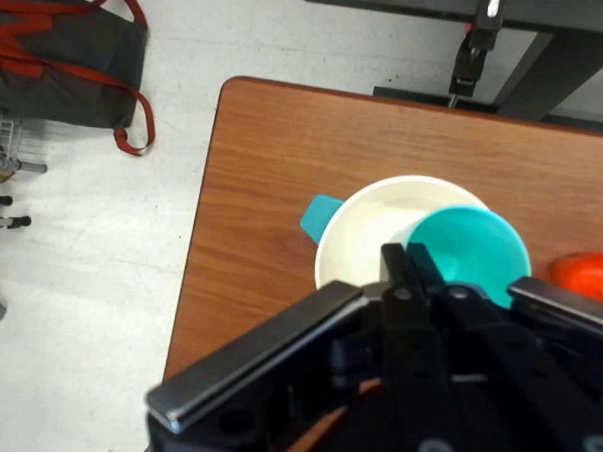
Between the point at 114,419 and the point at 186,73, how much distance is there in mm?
923

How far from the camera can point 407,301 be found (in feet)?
0.40

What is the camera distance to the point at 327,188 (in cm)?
36.6

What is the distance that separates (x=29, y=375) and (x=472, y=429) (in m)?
1.50

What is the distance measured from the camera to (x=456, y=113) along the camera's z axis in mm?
345

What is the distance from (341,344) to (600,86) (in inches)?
43.08

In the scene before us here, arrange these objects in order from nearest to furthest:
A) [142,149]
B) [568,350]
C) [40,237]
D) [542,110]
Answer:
[568,350]
[542,110]
[142,149]
[40,237]

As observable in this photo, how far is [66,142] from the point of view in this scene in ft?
4.18

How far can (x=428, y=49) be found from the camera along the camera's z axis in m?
1.05

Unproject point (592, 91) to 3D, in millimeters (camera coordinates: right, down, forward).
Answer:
(621, -288, 953)

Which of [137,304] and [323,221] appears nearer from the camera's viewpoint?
[323,221]

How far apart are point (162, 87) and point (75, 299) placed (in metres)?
0.61

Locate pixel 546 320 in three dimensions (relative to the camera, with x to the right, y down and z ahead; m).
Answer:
(0.061, 0.024, 0.112)

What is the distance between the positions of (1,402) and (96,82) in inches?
36.47

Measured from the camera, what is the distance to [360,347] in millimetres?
120

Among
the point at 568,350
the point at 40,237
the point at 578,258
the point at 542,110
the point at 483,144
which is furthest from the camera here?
the point at 40,237

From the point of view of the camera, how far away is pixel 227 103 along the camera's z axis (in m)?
0.39

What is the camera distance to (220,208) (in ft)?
1.27

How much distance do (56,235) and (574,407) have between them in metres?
1.40

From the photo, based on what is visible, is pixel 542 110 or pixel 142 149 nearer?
pixel 542 110

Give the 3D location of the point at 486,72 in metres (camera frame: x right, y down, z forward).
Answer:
(0.417, -0.347, 1.018)

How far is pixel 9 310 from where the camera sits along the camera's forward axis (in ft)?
4.33
